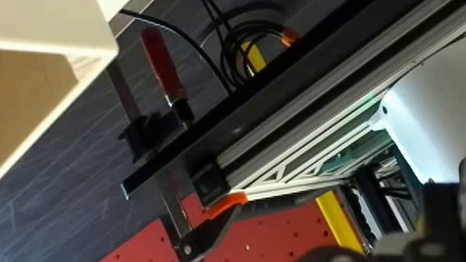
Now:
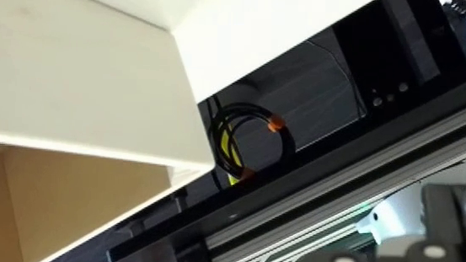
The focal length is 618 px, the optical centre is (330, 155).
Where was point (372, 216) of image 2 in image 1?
[382, 109]
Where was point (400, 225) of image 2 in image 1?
[411, 117]
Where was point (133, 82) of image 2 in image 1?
out of view
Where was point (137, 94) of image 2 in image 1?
out of view
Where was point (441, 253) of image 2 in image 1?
on the gripper
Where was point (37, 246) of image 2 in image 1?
out of view
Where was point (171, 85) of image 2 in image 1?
out of view
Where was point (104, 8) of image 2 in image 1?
out of view
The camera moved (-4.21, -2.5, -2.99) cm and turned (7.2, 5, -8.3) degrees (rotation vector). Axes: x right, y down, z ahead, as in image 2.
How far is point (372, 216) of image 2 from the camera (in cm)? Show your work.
Match in image 1: (382, 109)
Lens distortion: small
Corrected for the turn = (382, 109) rotated by (-7.2, -5, 8.3) degrees = (328, 191)
Disparity in x = 328 - 372 = -44 px
Pixels from centre = 328 - 330 = -2 px
Depth = (focal length × move right - pixels from centre × move ahead) / disparity = (618 × (-4.21) - (-2) × (-2.99)) / (-44) = (-2601.78 - 5.98) / (-44) = -2607.76 / (-44) = 59.3 cm
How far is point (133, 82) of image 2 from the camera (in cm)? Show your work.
Match in image 1: out of view, so can't triangulate
Depth ≈ 21.8 cm
